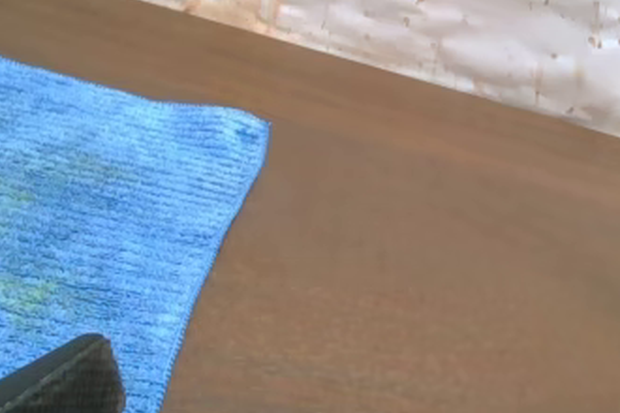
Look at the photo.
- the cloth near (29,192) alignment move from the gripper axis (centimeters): left 21.8 / down 9.8
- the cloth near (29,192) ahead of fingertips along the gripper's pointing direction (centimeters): 20.3
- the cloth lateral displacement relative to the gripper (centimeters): left 21.8
